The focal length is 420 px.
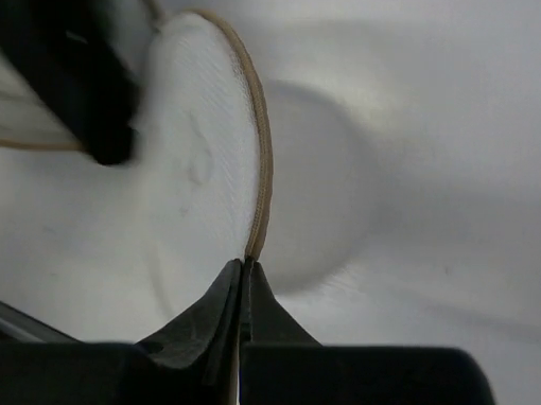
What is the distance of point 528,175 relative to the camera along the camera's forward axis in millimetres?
217

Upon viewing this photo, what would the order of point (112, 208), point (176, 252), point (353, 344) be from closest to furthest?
point (353, 344)
point (176, 252)
point (112, 208)

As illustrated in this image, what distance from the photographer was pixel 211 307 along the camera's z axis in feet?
0.322

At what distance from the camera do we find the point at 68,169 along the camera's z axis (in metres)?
0.353

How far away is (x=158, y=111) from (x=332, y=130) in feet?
0.366

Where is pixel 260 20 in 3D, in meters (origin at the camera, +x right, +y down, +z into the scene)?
(-0.007, -0.119, 0.277)

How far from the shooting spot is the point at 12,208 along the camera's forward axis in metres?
0.385

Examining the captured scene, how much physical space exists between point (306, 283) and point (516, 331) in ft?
0.386

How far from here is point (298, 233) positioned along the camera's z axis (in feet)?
0.877

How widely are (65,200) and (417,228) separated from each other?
0.938 ft

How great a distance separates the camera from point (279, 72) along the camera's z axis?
27.2 cm

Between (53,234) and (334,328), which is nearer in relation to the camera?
(334,328)

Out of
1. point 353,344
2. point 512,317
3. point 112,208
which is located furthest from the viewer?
point 112,208

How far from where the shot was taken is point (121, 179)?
12.88 inches

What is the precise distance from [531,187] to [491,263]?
1.73 inches

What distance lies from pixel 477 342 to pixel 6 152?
416mm

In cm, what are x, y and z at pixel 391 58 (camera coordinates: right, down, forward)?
(7.0, -8.2, 24.4)

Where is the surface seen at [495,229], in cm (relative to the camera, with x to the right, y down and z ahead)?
(11.9, 1.4, 22.2)

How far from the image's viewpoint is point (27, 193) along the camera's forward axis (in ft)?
1.231

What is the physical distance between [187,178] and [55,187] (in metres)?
0.165

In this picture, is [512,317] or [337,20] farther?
[337,20]

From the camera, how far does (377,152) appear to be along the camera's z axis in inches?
9.74

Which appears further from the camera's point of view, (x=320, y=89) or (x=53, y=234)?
(x=53, y=234)
